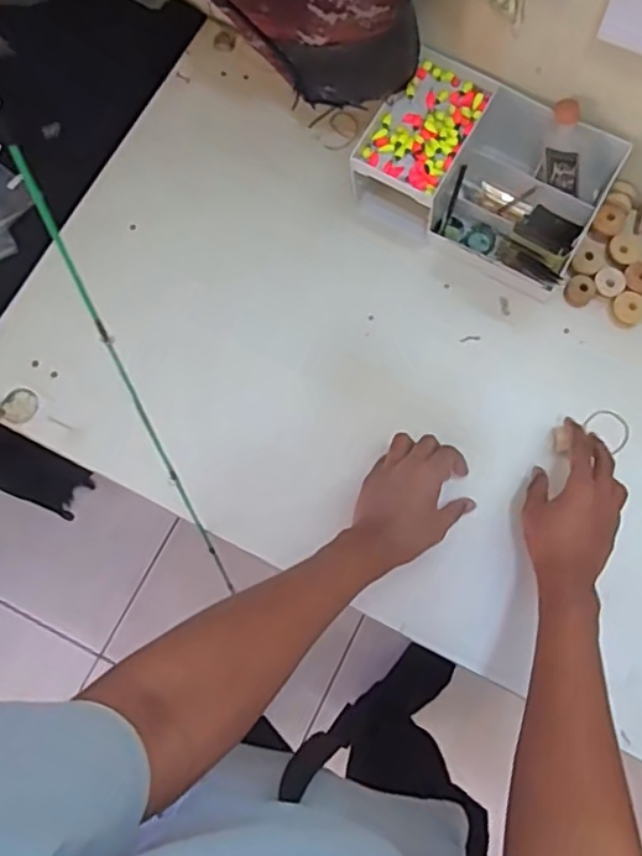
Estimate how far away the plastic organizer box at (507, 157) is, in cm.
70.1
